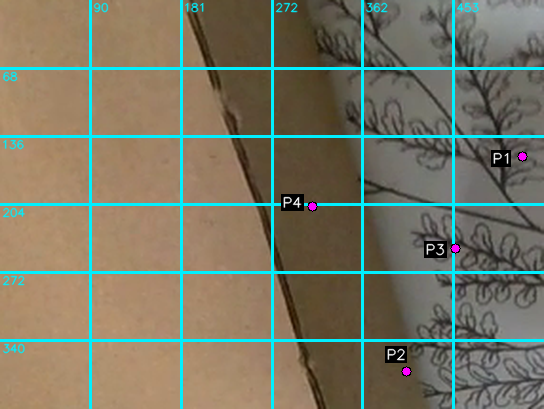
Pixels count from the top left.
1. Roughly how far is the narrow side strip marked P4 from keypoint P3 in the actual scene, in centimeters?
2.2
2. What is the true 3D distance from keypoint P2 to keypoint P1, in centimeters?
4.0
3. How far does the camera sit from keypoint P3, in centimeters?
10.7
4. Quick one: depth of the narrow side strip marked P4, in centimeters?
10.1
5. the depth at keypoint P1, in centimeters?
9.7
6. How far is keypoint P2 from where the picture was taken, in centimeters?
11.8
